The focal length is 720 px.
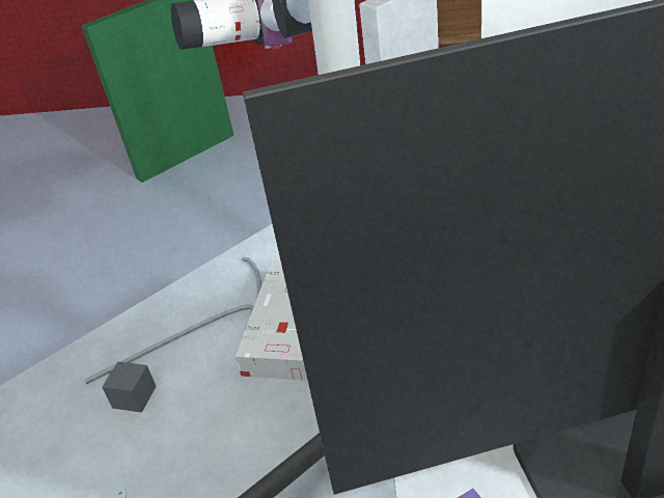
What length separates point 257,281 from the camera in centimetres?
103.0

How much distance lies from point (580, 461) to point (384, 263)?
15.85 inches

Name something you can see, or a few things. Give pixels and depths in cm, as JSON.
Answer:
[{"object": "bottle", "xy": [215, 22], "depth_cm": 139.8}, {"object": "cube", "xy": [129, 386], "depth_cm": 86.0}]

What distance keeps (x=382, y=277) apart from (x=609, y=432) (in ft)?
1.38

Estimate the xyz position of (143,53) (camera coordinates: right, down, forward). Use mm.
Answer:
(-689, -716, 2653)

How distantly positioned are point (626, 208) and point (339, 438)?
27.7 centimetres

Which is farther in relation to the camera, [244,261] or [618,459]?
[244,261]

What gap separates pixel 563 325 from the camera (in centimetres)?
55.7

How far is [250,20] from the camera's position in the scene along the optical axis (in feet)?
4.67

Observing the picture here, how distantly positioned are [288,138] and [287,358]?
50.1 centimetres

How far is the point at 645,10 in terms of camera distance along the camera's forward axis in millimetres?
408

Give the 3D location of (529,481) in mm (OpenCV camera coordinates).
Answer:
(201, 237, 738)

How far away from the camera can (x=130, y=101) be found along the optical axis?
269.9 centimetres

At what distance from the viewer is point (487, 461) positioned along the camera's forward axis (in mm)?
767

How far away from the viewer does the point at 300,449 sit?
0.74m

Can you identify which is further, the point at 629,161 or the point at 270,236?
the point at 270,236

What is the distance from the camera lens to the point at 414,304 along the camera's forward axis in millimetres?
507

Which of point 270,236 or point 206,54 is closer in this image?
point 270,236
